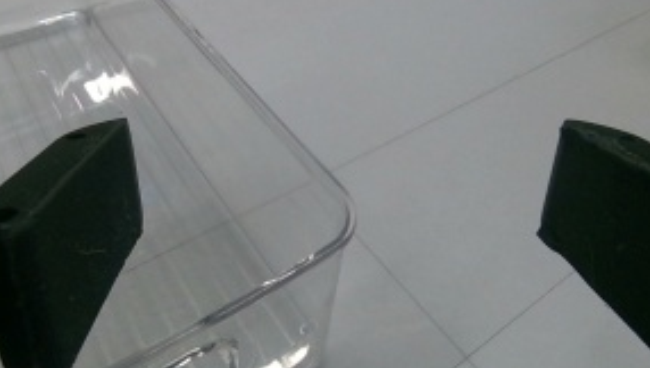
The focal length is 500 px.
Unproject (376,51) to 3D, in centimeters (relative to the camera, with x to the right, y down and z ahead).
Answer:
(2.8, -7.4, 27.5)

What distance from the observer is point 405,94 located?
0.25 meters

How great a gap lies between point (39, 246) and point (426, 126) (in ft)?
0.64

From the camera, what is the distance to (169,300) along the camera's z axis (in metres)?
0.17

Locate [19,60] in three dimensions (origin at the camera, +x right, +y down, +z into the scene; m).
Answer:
(-0.163, -0.066, 0.257)

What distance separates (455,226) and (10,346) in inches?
6.39

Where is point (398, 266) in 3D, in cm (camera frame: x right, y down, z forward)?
(2.7, 3.1, 18.4)

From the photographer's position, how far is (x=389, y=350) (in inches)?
6.39

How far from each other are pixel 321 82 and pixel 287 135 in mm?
141

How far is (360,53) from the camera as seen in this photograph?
10.73 inches

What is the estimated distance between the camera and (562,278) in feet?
0.61

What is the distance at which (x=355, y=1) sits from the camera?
0.31m

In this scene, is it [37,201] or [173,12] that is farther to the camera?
[173,12]

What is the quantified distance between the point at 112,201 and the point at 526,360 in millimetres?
141

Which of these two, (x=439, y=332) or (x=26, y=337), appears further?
(x=439, y=332)

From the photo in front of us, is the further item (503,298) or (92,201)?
(503,298)

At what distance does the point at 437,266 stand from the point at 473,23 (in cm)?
17.9

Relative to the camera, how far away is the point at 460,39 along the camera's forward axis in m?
0.29

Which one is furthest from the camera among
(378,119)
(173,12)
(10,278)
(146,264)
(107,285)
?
(378,119)

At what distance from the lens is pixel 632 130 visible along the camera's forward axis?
245 millimetres

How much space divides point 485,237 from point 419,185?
1.37 inches

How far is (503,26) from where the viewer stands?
30.1cm

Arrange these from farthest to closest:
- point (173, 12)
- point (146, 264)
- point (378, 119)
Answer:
point (378, 119) > point (146, 264) > point (173, 12)
